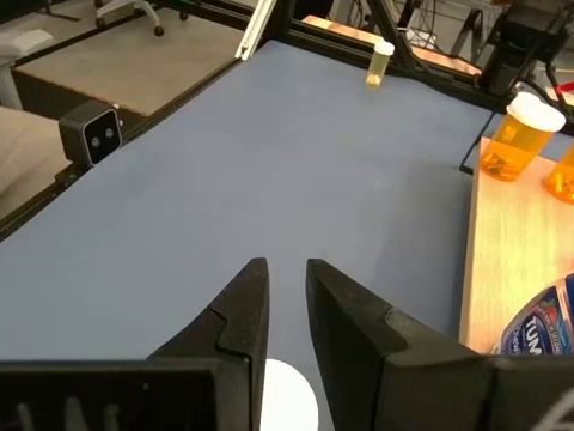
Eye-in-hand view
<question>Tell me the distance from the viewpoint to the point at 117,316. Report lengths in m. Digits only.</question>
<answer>0.275</answer>
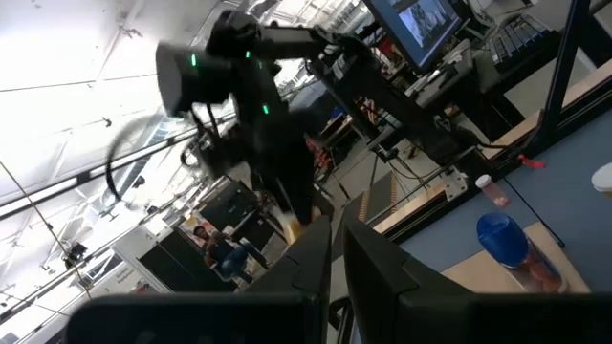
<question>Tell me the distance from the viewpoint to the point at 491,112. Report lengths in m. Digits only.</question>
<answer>1.060</answer>
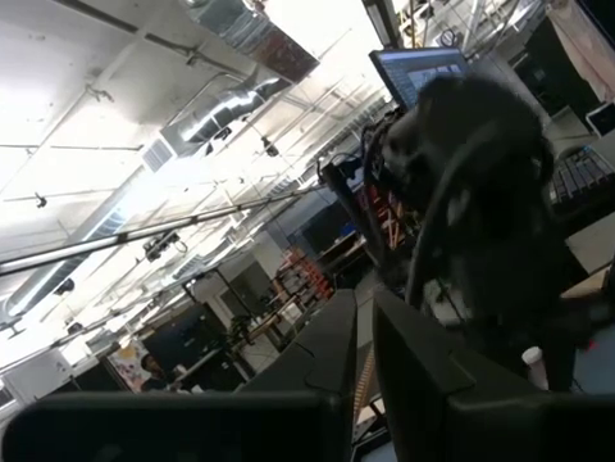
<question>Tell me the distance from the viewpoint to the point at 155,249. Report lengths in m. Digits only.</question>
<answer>4.837</answer>
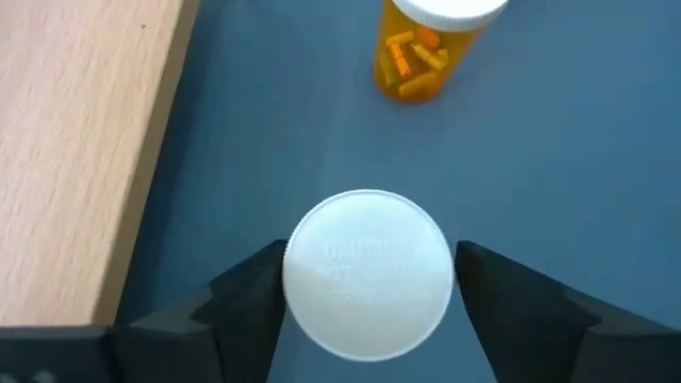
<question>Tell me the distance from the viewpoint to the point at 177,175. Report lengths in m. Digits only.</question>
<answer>0.170</answer>
